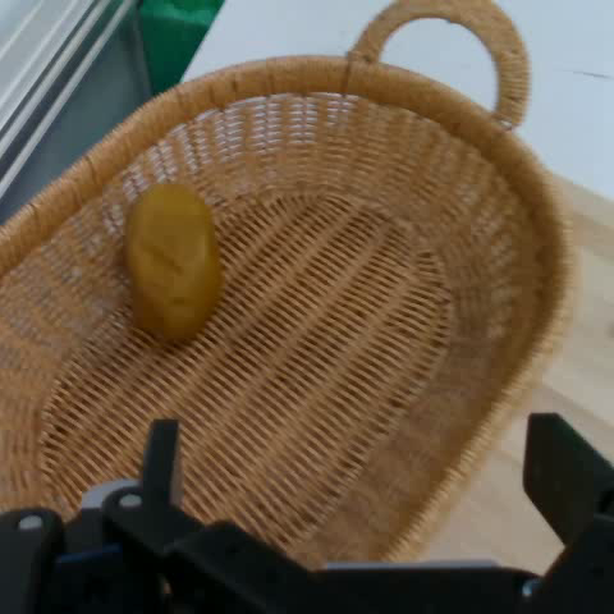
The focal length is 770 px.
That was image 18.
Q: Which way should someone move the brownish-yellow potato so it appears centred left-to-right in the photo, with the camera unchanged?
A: right
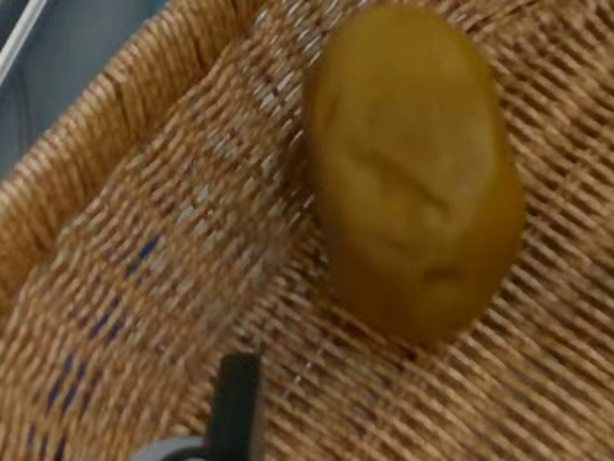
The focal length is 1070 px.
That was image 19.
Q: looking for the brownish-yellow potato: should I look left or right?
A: right
